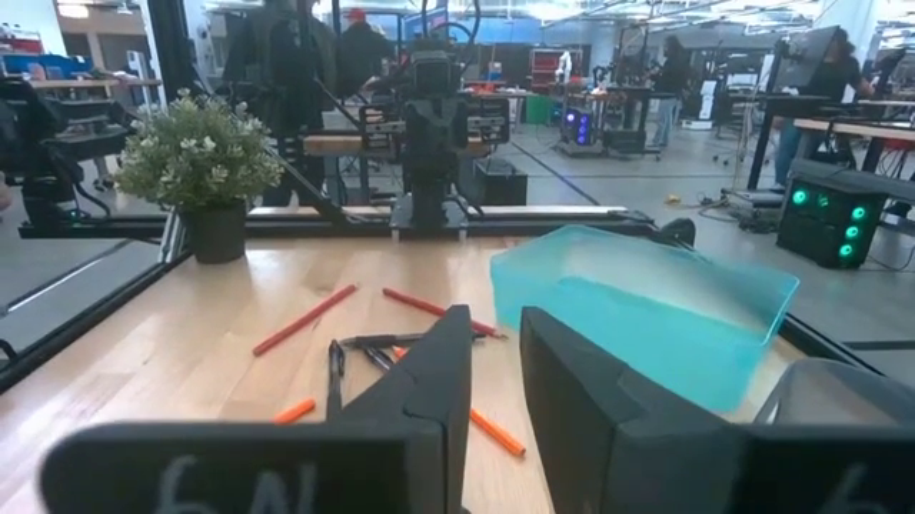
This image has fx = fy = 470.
In the tool frame, the black pen at (335, 351) is offset from the fingertips by 12.5 cm left, 18.1 cm down and 27.9 cm forward.
Distance from the fingertips to the orange pencil at (296, 411): 29.9 cm.
